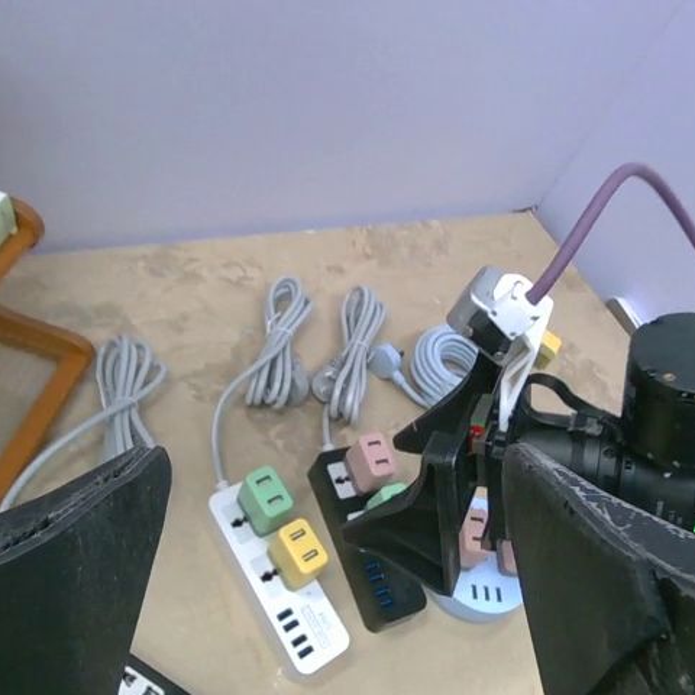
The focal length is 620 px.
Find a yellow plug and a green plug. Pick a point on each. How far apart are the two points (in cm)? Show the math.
Yellow plug: pixel (296, 549), depth ≈ 46.3 cm
Green plug: pixel (265, 503), depth ≈ 47.5 cm
Gap across the image ≈ 4.0 cm
Depth gap = 47.5 − 46.3 = 1.2 cm
Distance = √(gap across the image² + depth gap²) = √(4.0² + 1.2²) = 4.2 cm
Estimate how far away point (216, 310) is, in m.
0.67
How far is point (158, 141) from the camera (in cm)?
59.1
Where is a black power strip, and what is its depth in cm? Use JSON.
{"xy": [390, 597], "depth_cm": 51.5}
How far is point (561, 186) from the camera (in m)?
1.00
